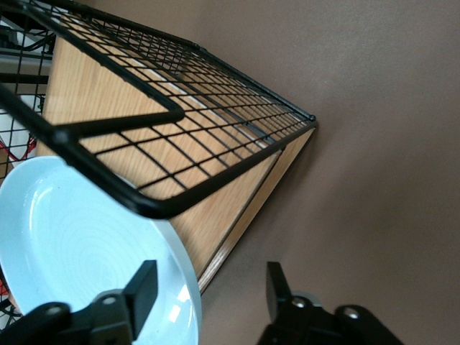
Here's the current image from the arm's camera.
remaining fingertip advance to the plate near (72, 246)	2.0 in
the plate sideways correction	left by 4.4 in
